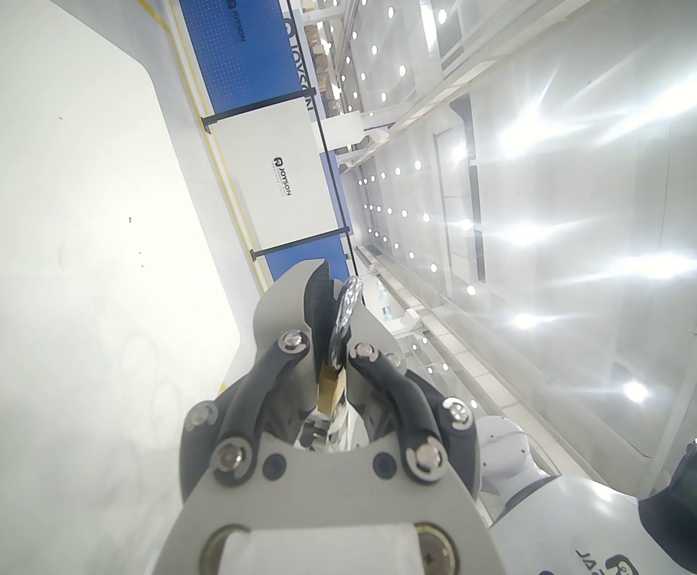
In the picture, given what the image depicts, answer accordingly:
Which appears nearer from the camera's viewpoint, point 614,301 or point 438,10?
point 614,301

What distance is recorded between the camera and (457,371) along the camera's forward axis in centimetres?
601.4

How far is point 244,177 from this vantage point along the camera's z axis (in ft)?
9.065

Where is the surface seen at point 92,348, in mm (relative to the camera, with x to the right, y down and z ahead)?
(-246, 61, 246)

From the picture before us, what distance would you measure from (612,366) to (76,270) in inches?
205.36

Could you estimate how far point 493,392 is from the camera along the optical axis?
5227 mm

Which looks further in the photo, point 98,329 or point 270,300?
point 98,329

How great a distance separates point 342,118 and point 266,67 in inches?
135.37

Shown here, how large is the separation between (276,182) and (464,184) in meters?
3.873

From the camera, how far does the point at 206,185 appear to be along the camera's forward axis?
242.8 cm

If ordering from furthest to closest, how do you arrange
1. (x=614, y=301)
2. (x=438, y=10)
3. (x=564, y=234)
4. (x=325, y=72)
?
(x=325, y=72) → (x=438, y=10) → (x=564, y=234) → (x=614, y=301)

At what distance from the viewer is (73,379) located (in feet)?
0.714

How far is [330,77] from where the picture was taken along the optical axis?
659.6cm

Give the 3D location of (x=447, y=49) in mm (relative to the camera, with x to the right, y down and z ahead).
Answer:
(1762, -3833, 3965)

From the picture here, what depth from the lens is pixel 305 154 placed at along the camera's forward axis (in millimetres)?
2734

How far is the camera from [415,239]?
7.111 m

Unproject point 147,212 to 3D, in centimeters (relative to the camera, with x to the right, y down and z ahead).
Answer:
(-29.3, -11.4, 38.7)

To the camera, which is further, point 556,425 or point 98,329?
point 556,425

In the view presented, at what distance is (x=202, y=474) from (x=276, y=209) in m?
3.028

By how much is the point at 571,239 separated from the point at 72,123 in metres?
4.706

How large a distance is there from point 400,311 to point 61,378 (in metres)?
7.452

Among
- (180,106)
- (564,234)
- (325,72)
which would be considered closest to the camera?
(180,106)

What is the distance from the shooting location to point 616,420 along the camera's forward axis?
11.208ft
